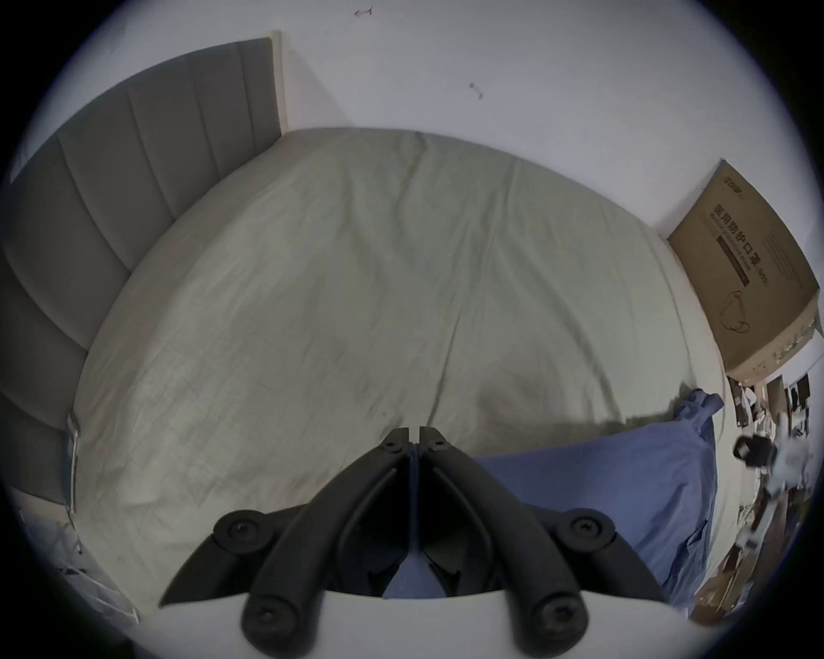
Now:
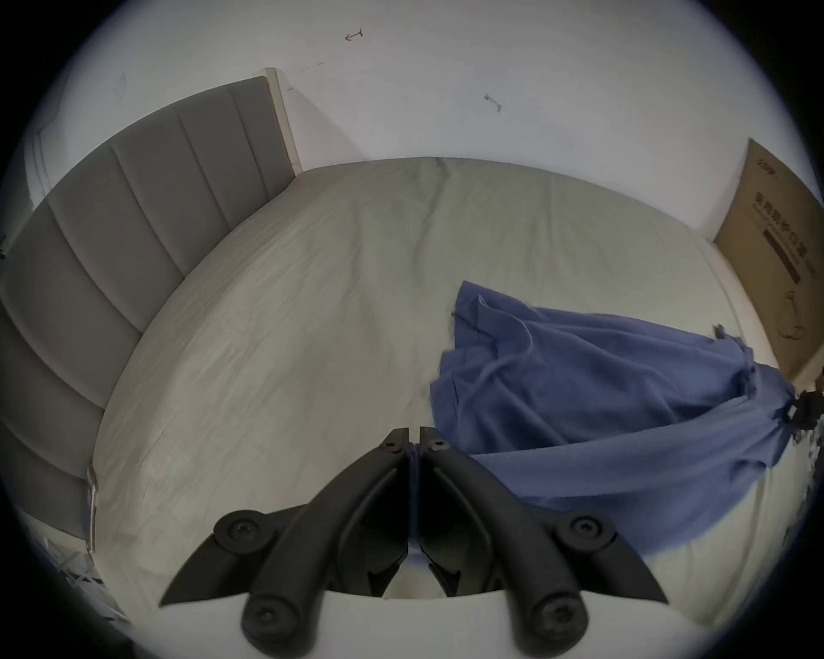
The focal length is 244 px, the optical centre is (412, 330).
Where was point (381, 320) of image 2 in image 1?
[369, 249]
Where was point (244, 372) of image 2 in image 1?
[252, 286]
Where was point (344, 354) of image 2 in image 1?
[341, 271]
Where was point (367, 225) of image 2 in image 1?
[355, 181]
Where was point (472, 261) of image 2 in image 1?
[440, 216]
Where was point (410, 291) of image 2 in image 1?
[392, 232]
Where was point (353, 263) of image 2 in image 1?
[345, 209]
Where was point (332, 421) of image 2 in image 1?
[333, 315]
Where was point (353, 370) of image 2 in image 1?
[349, 281]
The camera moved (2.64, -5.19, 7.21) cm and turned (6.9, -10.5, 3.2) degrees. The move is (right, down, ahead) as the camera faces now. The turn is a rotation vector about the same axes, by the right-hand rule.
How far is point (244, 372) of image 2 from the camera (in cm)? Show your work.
Same point in image 1: (252, 286)
Lens distortion: too large to triangulate
Estimated depth ≈ 20.2 cm
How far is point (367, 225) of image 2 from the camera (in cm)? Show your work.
Same point in image 1: (355, 181)
Lens distortion: too large to triangulate
Estimated depth ≈ 33.1 cm
